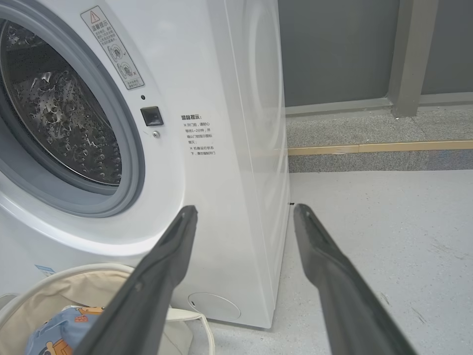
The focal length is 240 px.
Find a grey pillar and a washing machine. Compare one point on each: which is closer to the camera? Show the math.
Grey pillar: at (403, 83), depth: about 92.2 cm
Washing machine: at (107, 100), depth: about 28.5 cm
Compare the depths: 28.5 < 92.2
Closer to the camera: washing machine
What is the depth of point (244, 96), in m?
0.293
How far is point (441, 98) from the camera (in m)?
0.978
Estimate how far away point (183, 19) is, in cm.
20.8
